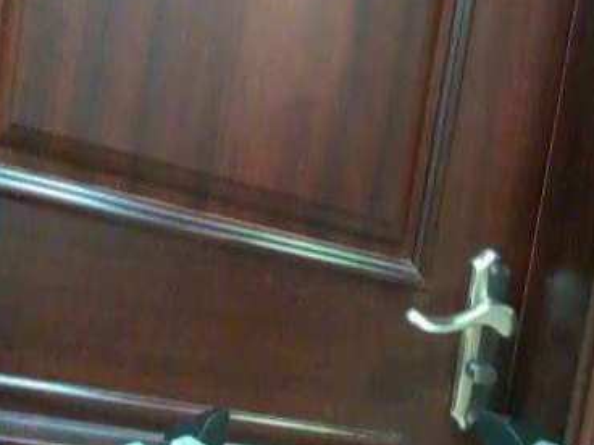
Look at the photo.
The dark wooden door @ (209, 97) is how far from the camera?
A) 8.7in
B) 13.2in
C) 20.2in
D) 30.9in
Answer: C
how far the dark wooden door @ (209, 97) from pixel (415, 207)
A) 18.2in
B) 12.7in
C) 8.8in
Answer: C
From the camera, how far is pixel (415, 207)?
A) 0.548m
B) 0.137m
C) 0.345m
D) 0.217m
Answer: A
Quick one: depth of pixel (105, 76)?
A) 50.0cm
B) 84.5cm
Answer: A
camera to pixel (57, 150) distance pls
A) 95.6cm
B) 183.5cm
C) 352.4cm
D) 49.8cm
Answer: D
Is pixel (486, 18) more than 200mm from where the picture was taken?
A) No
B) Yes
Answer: B
